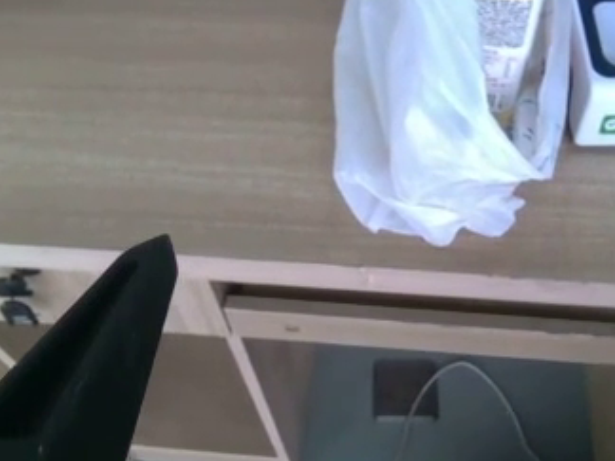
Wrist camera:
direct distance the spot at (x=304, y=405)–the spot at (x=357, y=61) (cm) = 68.6
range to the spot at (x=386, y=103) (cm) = 39.9
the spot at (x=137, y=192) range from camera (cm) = 46.1
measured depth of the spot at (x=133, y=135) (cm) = 49.7
